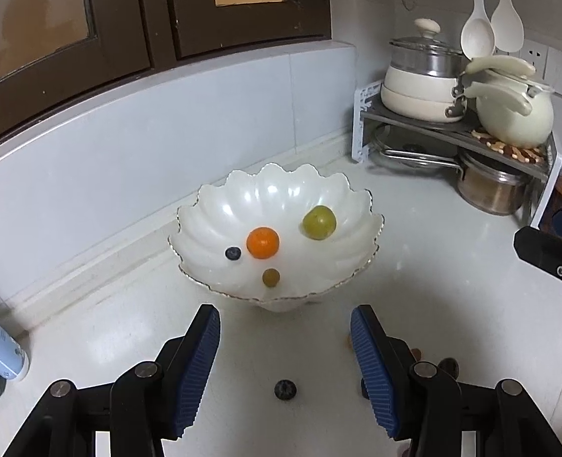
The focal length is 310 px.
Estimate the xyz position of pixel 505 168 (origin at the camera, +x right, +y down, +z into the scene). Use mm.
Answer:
(388, -105, 420)

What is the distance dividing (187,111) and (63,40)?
23.1cm

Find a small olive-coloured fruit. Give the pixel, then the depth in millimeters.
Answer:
(270, 276), 385 millimeters

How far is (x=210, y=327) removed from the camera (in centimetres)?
10.4

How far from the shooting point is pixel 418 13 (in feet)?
1.491

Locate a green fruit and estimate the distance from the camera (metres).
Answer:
(318,221), 0.429 metres

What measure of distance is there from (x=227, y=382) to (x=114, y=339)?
0.170 meters

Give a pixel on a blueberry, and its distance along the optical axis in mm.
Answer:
[285,389], 279 mm

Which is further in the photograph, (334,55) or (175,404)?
(334,55)

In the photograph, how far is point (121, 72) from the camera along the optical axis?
367mm

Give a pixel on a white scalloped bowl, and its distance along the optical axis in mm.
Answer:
(238, 193), 499 mm

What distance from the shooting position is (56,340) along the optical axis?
336 millimetres

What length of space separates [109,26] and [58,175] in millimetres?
223

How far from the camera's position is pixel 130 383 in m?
0.068

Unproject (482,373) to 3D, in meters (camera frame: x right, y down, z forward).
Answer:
(0.231, 0.166, 0.266)

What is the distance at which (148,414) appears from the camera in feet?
0.196

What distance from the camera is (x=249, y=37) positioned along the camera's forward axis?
47.1 cm

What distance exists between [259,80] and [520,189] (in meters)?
0.505

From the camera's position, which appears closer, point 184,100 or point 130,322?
point 130,322

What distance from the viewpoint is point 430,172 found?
608 millimetres

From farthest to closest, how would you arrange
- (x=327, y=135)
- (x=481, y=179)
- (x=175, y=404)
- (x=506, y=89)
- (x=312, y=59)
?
(x=327, y=135), (x=312, y=59), (x=481, y=179), (x=506, y=89), (x=175, y=404)

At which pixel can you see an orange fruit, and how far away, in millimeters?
(262, 241), 416 millimeters
